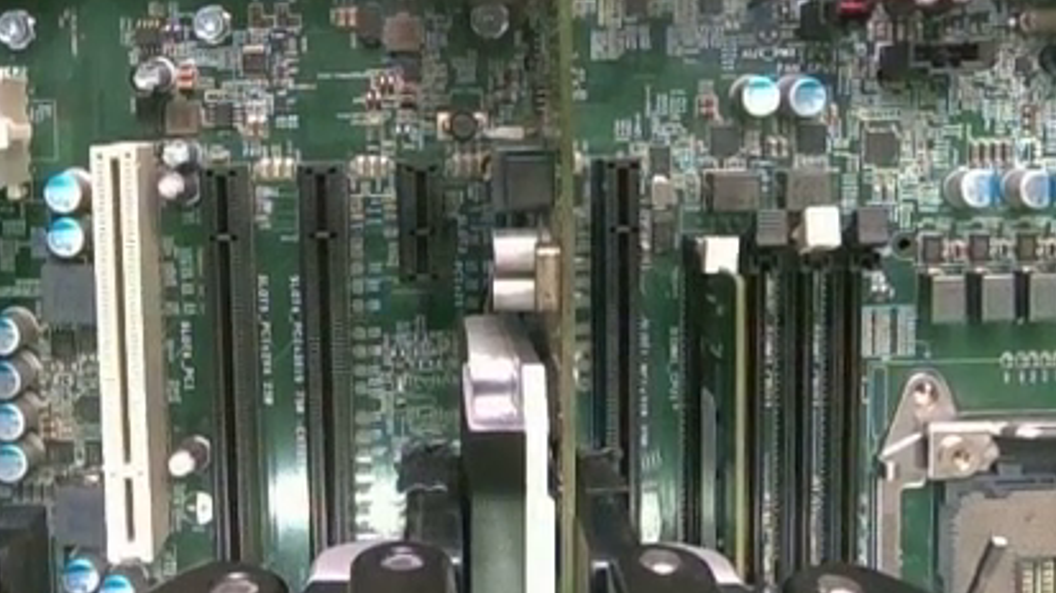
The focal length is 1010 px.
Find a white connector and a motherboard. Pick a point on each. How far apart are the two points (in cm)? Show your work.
White connector: at (121, 164), depth ≈ 20.0 cm
Motherboard: at (908, 277), depth ≈ 21.5 cm
Gap across the image ≈ 16.6 cm
Depth gap = 21.5 − 20.0 = 1.5 cm
Distance = √(gap across the image² + depth gap²) = √(16.6² + 1.5²) = 16.7 cm
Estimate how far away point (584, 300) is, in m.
0.21
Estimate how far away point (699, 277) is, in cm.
20.3
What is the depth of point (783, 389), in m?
0.21
